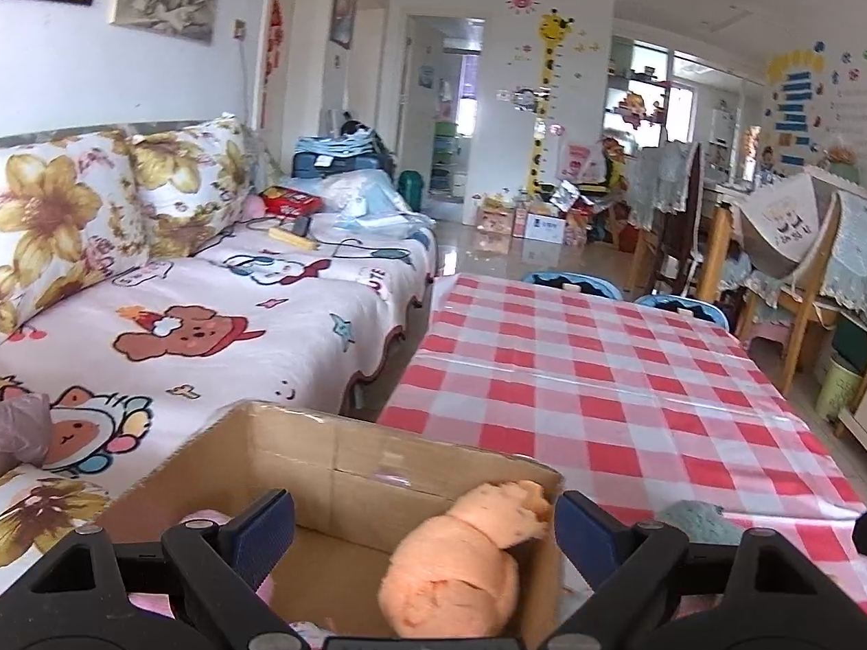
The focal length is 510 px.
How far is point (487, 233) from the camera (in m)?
4.091
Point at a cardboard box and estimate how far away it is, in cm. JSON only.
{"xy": [346, 448], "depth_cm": 31.0}
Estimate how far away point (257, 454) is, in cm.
32.6
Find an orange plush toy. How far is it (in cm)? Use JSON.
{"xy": [456, 572], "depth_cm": 24.1}
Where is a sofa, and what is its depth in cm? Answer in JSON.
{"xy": [181, 325], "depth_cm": 87.5}
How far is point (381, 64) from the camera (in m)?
3.555
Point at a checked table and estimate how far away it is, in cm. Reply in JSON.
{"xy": [593, 379], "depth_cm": 62.9}
